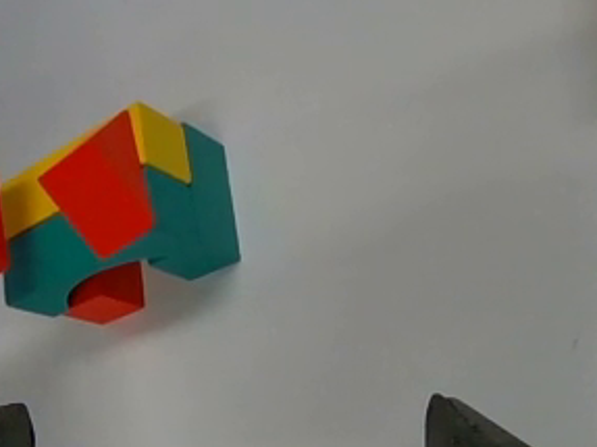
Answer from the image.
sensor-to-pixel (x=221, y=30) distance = 0.35 m
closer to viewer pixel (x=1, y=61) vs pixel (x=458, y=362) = pixel (x=458, y=362)
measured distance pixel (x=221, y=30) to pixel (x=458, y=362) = 0.18 m
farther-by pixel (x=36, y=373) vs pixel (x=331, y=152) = 0.05 m
